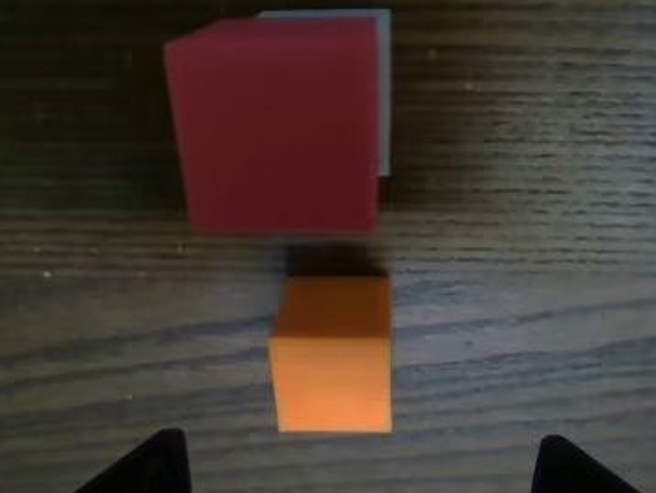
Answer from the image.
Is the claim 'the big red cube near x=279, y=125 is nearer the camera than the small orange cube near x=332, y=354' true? yes
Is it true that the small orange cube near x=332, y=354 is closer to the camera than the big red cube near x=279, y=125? no
